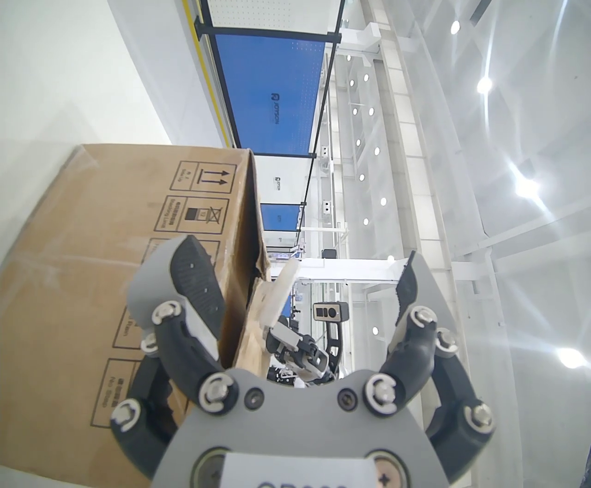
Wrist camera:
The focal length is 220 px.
> Depth to the spot at pixel column 428, row 245, please. I need it in m.
6.55
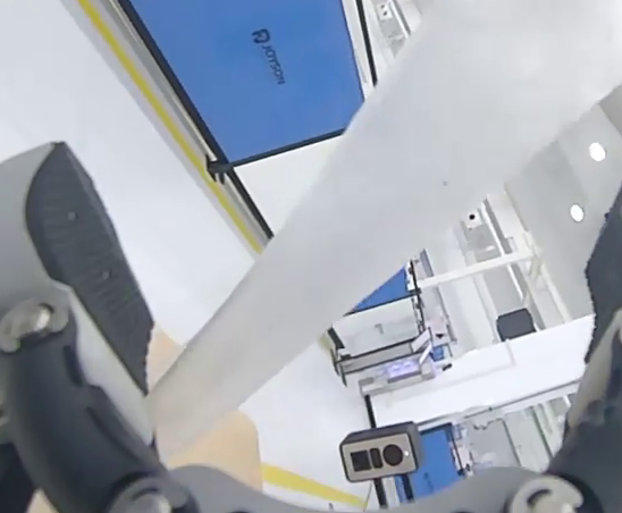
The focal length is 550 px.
> Depth to the spot at pixel column 246, row 28, please. I need it in m.
2.51
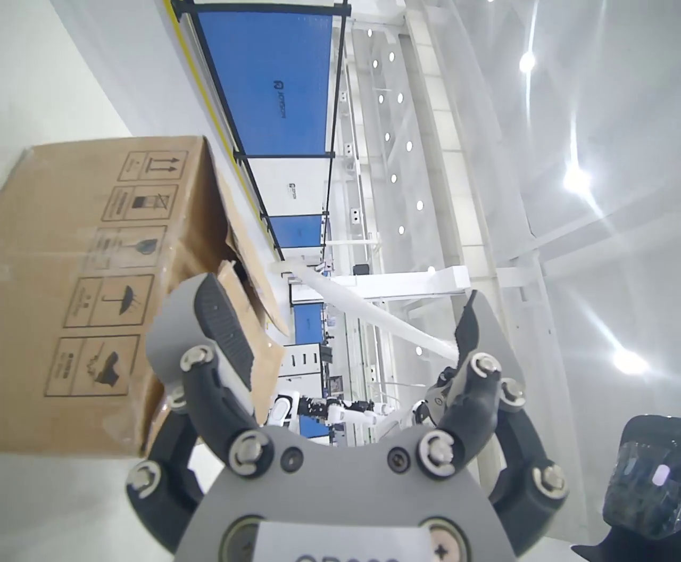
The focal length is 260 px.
> Depth to the spot at pixel column 567, row 80, please. I need it in m.
3.74
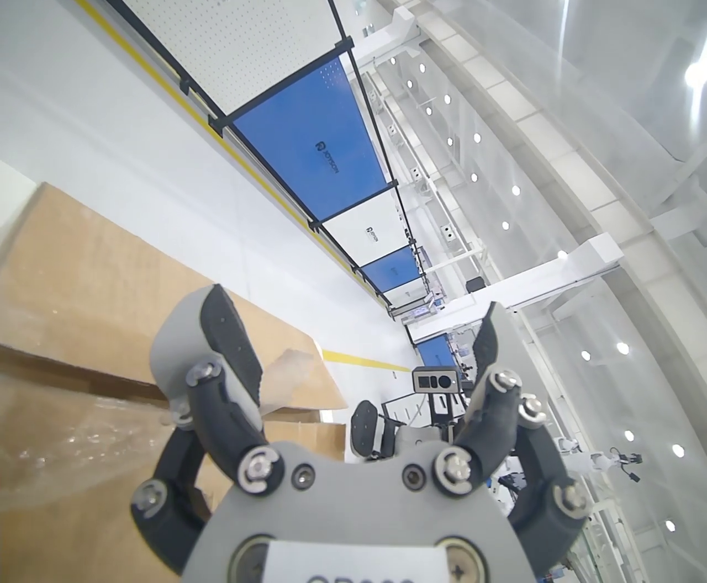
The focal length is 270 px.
> Depth to the spot at pixel column 615, row 186, please. I need it in m.
5.46
